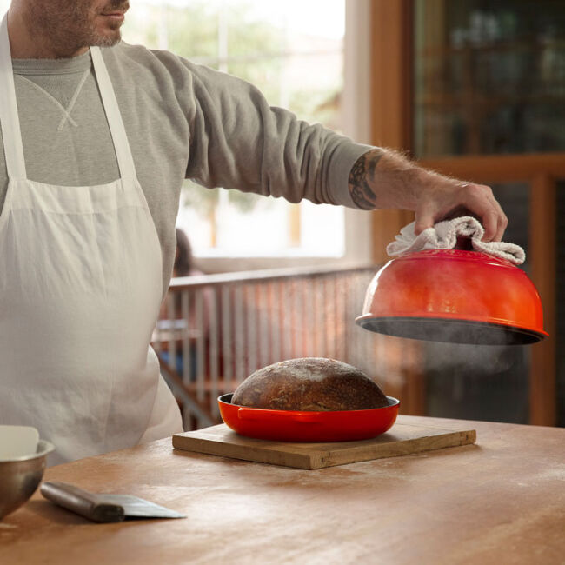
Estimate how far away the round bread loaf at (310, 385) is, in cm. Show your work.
Opposite edges: (231, 398), (387, 398)
True span parallel to the image plane ~ 21.2 cm
Apparent span = 387 - 231 = 156 px
Focal length ~ 1670 px
Depth = focal length * true span / apparent span = 1670 * 21.2 / 156 = 226.9 cm
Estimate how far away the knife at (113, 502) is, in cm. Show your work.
Opposite edges: (39, 490), (185, 517)
True span parallel to the image plane ~ 17.3 cm
Apparent span = sqrt((185 - 39)**2 + (517 - 490)**2) = 148 px
Depth = focal length * true span / apparent span = 1670 * 17.3 / 148 = 195.2 cm
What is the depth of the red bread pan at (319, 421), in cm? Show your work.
Opposite edges: (220, 414), (397, 417)
True span parallel to the image plane ~ 23.7 cm
Apparent span = sqrt((397 - 220)**2 + (417 - 414)**2) = 177 px
Depth = focal length * true span / apparent span = 1670 * 23.7 / 177 = 223.6 cm
